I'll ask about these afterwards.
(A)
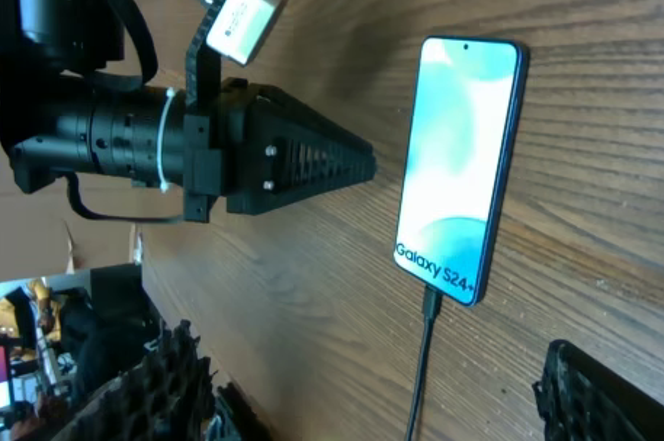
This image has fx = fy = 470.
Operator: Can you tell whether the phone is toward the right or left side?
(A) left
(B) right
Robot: (B)
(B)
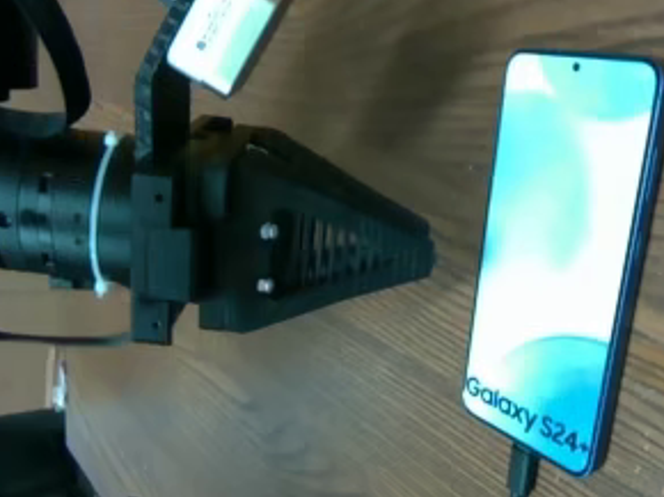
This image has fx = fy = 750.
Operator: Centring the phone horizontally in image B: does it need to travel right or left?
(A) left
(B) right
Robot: (A)
